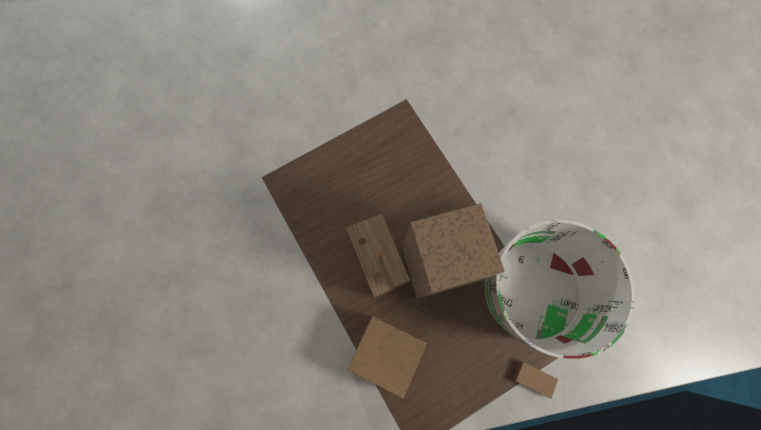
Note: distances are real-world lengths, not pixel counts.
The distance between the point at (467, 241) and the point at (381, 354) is 196 millimetres.
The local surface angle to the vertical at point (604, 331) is 5 degrees.
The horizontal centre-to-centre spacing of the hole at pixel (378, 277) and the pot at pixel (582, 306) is 220 millimetres.
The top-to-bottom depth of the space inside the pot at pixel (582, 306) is 105 millimetres.
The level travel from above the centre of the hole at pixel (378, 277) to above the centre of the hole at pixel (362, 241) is 53 millimetres.
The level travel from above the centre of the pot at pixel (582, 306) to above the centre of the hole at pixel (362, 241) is 249 millimetres.
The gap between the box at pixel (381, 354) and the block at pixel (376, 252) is 26 millimetres.
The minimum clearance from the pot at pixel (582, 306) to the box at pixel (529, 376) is 28 millimetres.
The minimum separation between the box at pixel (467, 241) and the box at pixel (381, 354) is 49 millimetres.
